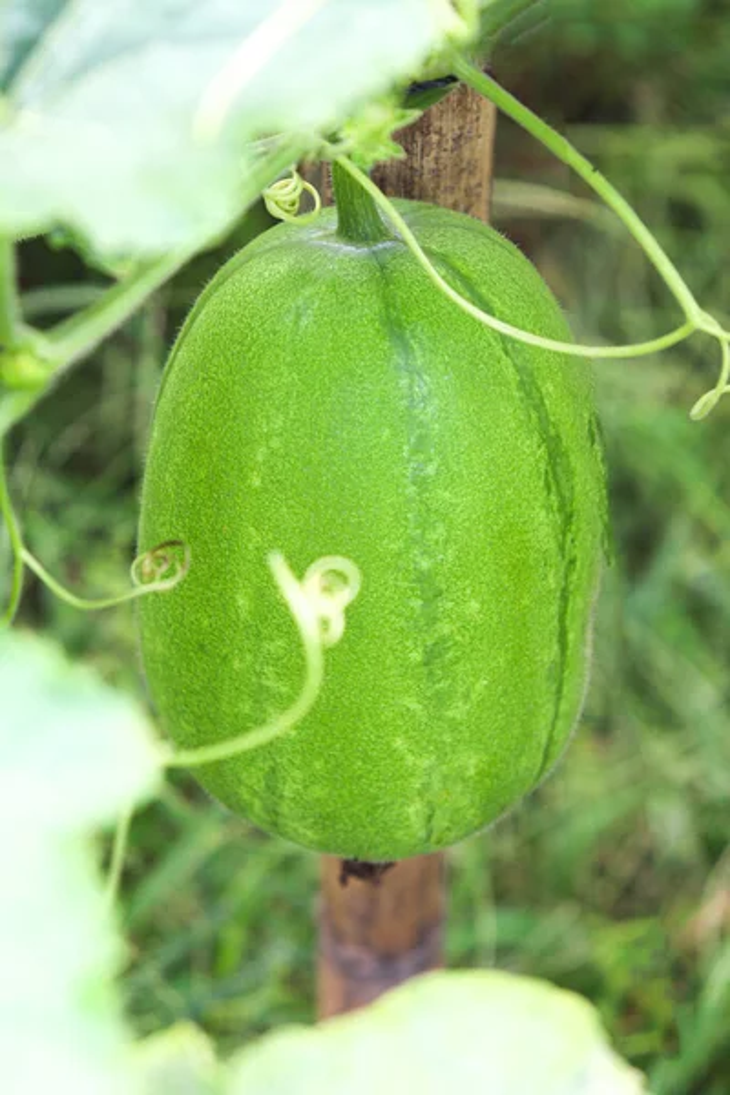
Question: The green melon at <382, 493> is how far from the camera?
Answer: The green melon at <382, 493> sits about 80.3 cm away.

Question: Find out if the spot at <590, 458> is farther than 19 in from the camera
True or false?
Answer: true

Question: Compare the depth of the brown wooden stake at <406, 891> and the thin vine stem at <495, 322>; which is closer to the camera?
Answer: The thin vine stem, I think.

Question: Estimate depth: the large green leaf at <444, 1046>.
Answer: The camera is 61.8 cm from the large green leaf at <444, 1046>.

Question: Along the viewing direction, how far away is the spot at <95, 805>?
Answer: It's about 53.8 cm away.

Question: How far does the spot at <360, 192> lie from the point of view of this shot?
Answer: 83.5 cm.

